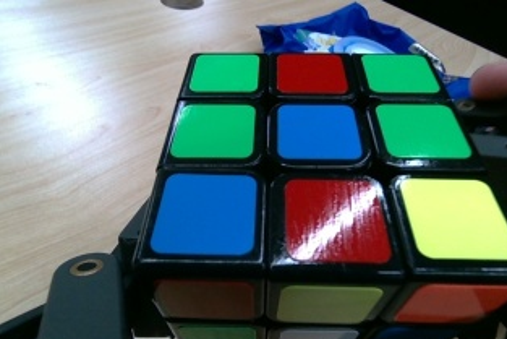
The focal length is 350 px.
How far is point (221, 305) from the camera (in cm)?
6.8
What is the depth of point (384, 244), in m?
0.061
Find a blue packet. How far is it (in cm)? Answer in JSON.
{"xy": [328, 36], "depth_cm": 30.8}
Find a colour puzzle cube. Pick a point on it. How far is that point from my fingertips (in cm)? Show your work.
Where the fingertips would meet: pixel (294, 200), depth ≈ 11.2 cm
Colour puzzle cube: pixel (331, 248), depth ≈ 6.0 cm
Ahead = object depth − fingertip depth = 6.0 − 11.2 = -5.2 cm
Right of the fingertips ≈ 0.2 cm
Down from the fingertips ≈ 0.7 cm
Straight-line distance = √(ahead² + right² + down²) = √((-5.2)² + 0.2² + 0.7²) = 5.3 cm
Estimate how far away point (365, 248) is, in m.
0.060
